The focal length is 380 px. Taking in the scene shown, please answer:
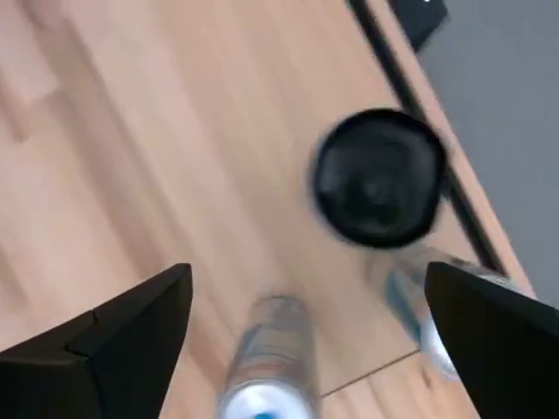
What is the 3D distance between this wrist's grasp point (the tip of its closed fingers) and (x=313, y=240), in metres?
0.20

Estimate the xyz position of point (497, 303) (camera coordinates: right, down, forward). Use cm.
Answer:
(4.5, 1.9, 7.7)

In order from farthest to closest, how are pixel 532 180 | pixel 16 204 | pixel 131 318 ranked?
1. pixel 532 180
2. pixel 16 204
3. pixel 131 318

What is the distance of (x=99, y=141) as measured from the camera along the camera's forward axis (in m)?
0.35

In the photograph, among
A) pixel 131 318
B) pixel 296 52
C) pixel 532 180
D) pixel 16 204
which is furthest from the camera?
pixel 532 180

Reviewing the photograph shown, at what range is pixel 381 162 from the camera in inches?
5.91

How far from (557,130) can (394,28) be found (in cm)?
107.8

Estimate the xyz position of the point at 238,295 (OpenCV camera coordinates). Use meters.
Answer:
(-0.034, 0.071, 0.313)

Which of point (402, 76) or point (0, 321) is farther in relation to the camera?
point (0, 321)

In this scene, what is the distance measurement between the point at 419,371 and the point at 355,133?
0.956 ft

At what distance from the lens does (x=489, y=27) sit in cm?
110.0

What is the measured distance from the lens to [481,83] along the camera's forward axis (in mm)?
1110

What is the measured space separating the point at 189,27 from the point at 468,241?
28.6 centimetres

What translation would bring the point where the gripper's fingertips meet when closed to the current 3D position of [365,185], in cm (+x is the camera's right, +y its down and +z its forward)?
(2.4, -2.8, 4.2)

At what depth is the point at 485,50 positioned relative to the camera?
110.4cm

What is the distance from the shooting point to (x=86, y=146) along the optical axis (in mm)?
352

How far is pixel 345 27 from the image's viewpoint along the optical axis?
29.7 centimetres

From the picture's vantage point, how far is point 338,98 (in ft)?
0.99

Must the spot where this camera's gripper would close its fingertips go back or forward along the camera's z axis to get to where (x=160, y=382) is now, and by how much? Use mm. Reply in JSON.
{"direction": "back", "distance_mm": 23}

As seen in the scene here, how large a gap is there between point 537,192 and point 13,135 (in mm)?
1279

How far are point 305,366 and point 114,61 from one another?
26.9cm

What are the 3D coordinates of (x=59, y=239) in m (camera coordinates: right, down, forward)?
(-0.209, 0.028, 0.358)

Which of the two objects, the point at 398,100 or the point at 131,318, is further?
the point at 398,100

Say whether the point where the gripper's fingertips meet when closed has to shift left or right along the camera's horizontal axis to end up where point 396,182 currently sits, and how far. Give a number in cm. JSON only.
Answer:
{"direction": "right", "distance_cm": 3.6}

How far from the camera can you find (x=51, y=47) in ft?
1.14

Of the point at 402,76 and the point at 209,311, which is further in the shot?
the point at 209,311

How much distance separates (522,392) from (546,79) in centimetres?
133.6
